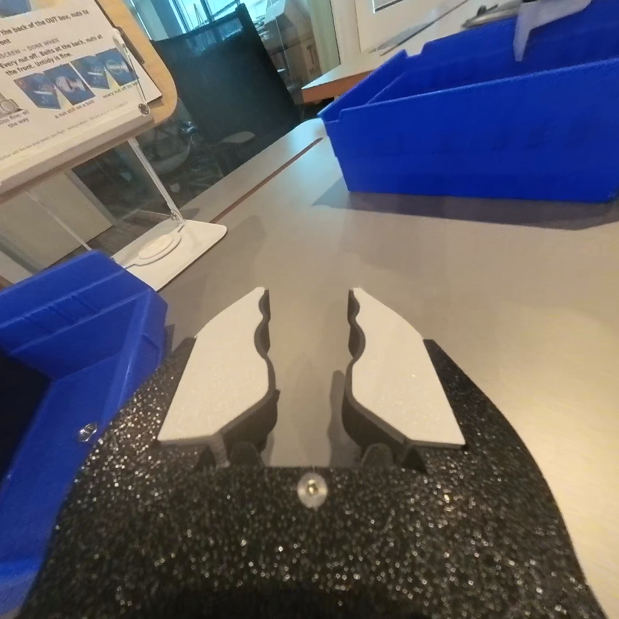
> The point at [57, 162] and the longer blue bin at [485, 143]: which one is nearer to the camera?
The closer one is the longer blue bin at [485, 143].
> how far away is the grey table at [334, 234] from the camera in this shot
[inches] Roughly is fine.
12 in from the camera.
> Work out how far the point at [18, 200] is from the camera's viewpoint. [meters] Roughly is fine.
Roughly 2.54 m from the viewpoint.
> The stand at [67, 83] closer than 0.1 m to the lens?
No
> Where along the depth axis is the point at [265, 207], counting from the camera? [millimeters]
The point at [265, 207] sits about 431 mm away.
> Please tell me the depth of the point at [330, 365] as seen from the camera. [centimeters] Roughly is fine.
20 cm from the camera.
